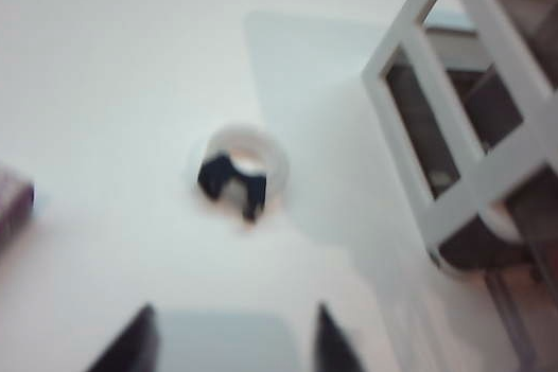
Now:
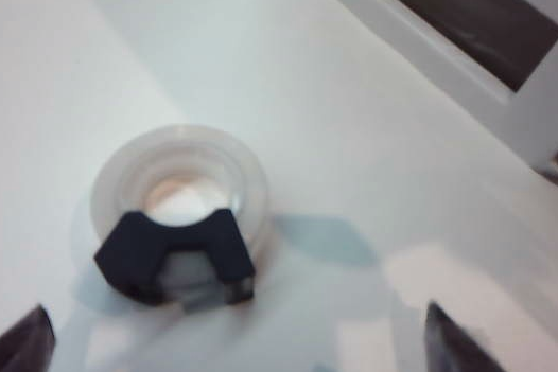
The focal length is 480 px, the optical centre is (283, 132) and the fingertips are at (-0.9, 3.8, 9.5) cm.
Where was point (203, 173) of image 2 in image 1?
[261, 157]
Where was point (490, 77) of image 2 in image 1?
[427, 189]
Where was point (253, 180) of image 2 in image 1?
[282, 169]
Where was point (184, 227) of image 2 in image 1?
[243, 174]
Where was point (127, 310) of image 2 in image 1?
[200, 195]
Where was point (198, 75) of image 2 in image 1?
[281, 109]
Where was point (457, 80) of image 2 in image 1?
[412, 184]
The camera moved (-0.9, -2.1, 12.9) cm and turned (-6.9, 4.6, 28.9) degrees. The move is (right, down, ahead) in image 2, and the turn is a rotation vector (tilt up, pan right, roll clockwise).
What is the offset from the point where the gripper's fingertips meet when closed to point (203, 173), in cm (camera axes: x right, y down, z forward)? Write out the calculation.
In image 1: (261, 157)
Lens distortion: small
With the camera's turn undone = (261, 157) rotated by (6.9, -4.6, -28.9) degrees = (224, 119)
Disparity in y = 119 - 173 = -54 px
Pixels from centre = 119 - 132 = -13 px
Depth = (focal length * move down - pixels from centre * move ahead) / disparity = (480 * (-2.1) - (-13) * 12.9) / (-54) = (-1008 - (-167.7)) / (-54) = -840.3 / (-54) = 15.6 cm
Right of the camera = (x - centre x) * depth / focal length = (203 - 283) * 15.6 / 480 = -2.6 cm
Down from the camera = (y - centre y) * depth / focal length = (173 - 132) * 15.6 / 480 = 1.3 cm
Offset = (right, down, depth) - fingertips = (-2.6, 1.3, 15.6) - (-0.9, 3.8, 9.5) = (-1.7, -2.5, 6.1) cm
Is that point where the fingertips would close? no
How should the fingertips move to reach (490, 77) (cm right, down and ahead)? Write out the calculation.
In image 1: (427, 189)
Lens distortion: small
With the camera's turn undone = (427, 189) rotated by (6.9, -4.6, -28.9) degrees = (383, 67)
Disparity in x = 383 - 490 = -107 px
Pixels from centre = 383 - 283 = 100 px
Depth = (focal length * move right - pixels from centre * move ahead) / disparity = (480 * (-0.9) - 100 * 12.9) / (-107) = (-432 - 1290) / (-107) = -1722 / (-107) = 16.1 cm
Right of the camera = (x - centre x) * depth / focal length = (490 - 283) * 16.1 / 480 = 6.9 cm
Down from the camera = (y - centre y) * depth / focal length = (77 - 132) * 16.1 / 480 = -1.8 cm
Offset = (right, down, depth) - fingertips = (6.9, -1.8, 16.1) - (-0.9, 3.8, 9.5) = (7.8, -5.6, 6.6) cm
Is that point where the fingertips would close? no
